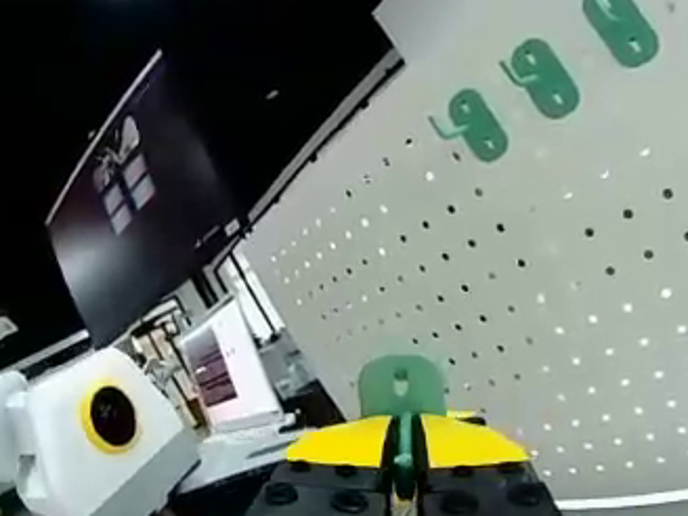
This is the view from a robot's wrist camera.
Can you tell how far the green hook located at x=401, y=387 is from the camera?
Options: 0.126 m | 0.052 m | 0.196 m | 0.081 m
0.126 m
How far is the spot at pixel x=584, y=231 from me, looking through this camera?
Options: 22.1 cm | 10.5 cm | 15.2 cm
22.1 cm
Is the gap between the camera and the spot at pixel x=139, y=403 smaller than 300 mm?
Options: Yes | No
Yes
